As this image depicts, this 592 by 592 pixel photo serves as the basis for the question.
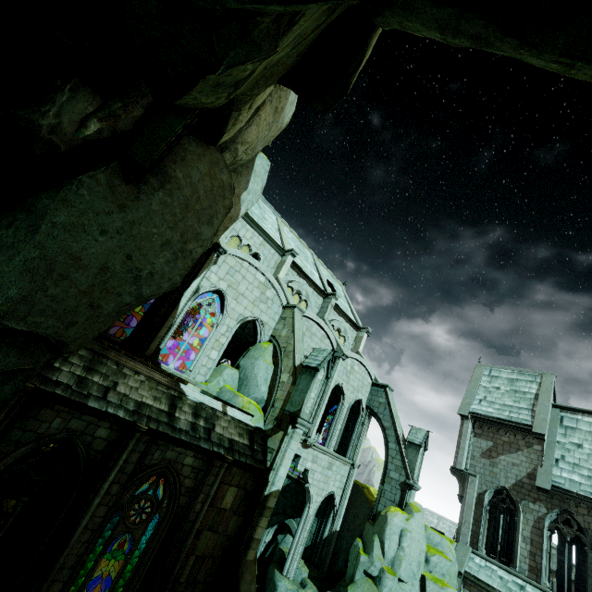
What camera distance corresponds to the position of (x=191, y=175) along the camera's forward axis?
7.14m

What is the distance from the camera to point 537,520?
1839 cm

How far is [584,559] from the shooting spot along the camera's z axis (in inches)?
898

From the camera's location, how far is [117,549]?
10.7 m

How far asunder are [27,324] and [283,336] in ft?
40.2

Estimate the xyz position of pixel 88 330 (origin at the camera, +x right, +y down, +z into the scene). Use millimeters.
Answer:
(-4812, 804, 6859)

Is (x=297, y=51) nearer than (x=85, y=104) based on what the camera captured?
Yes

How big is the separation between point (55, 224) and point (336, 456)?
21.3 metres

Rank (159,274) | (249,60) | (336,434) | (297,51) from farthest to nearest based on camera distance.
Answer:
(336,434) → (159,274) → (297,51) → (249,60)

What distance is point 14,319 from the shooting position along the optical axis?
520 centimetres

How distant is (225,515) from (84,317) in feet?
30.3

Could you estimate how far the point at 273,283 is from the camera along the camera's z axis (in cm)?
1786

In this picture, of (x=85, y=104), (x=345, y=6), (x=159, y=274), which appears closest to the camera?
(x=345, y=6)

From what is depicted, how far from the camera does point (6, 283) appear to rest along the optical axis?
4.92m

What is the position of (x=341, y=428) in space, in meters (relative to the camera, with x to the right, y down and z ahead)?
(3.38, 9.81, 21.88)

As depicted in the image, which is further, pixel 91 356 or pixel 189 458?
pixel 189 458

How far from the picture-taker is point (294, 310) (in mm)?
17516

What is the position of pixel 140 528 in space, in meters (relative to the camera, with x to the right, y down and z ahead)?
(-4.86, 7.25, 9.23)

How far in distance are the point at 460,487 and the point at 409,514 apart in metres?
6.34

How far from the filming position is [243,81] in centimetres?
398

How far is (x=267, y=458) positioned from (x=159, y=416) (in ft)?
17.1

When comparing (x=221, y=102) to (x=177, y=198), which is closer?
(x=221, y=102)

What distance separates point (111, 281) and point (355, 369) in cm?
2000
